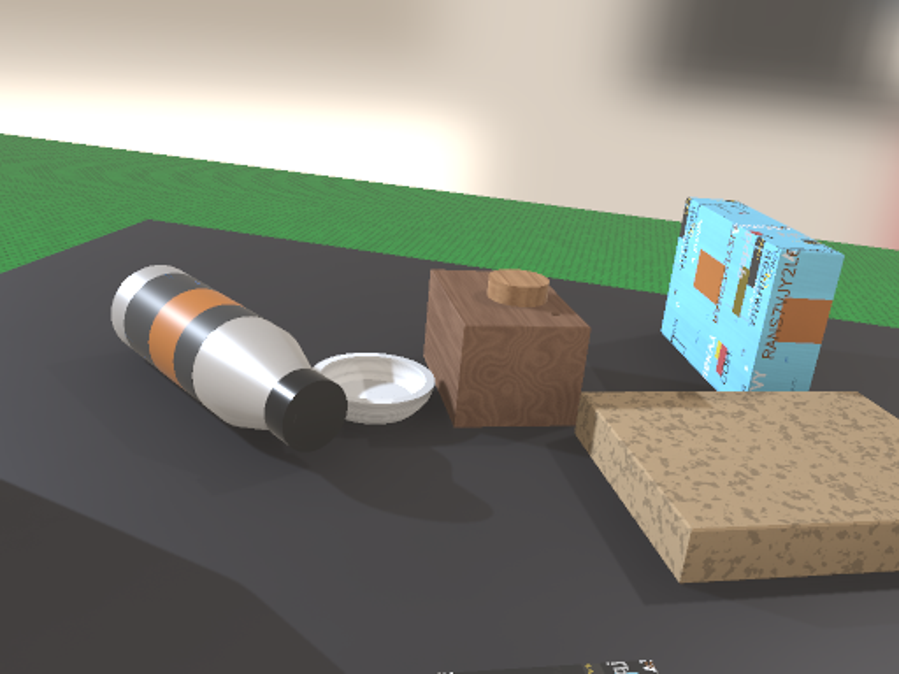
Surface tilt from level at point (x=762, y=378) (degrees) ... 90
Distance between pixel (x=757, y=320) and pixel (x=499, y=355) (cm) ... 13.0
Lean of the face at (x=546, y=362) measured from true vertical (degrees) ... 0
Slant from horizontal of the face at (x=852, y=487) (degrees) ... 0
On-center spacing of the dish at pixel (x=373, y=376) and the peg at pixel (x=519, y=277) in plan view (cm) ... 7.1
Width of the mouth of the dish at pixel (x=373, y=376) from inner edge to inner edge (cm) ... 4.9
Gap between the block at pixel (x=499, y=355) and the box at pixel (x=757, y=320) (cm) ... 8.8
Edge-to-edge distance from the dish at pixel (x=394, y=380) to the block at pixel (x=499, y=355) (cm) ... 0.6
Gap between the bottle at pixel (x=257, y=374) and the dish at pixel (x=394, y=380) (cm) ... 0.6
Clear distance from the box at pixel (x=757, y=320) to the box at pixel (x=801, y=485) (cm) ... 1.1
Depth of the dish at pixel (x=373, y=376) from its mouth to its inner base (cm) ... 1.0
